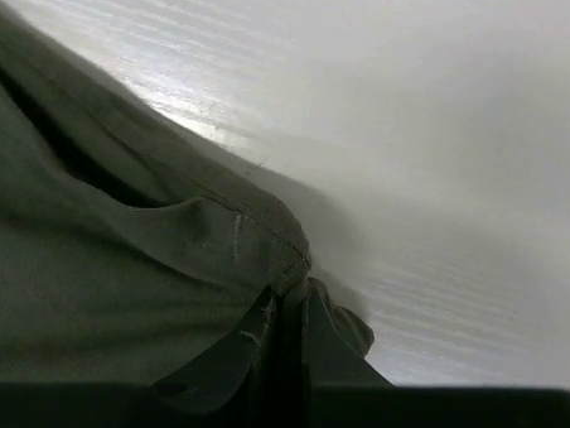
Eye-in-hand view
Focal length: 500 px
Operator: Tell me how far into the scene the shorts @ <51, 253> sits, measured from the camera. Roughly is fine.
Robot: The depth is 158 mm.
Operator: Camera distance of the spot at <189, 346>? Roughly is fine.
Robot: Its depth is about 163 mm.
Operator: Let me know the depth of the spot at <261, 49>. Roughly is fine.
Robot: Roughly 155 mm from the viewpoint.
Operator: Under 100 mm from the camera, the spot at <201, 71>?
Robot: no
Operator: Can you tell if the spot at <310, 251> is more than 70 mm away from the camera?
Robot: yes
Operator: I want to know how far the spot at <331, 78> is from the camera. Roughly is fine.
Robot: I'd estimate 156 mm.
